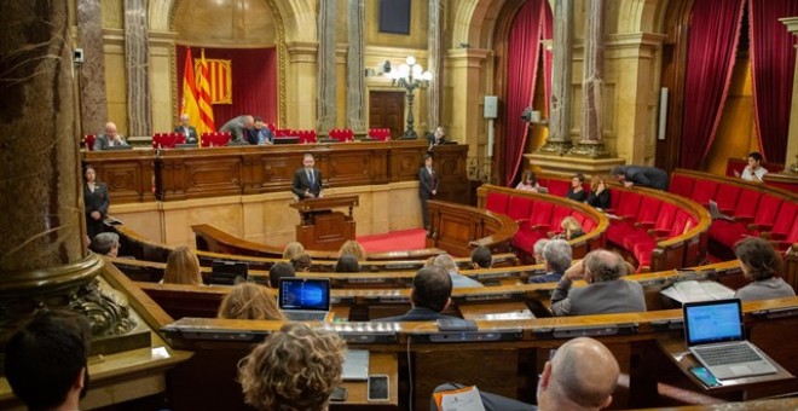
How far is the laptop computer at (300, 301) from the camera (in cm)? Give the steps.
Edges: (277, 299), (330, 299)
True size ≈ 25.4 cm
Apparent size = 330 - 277 = 53 px
Focal length ≈ 750 px
Depth = focal length × true size / apparent size = 750 × 25.4 / 53 = 359.4 cm
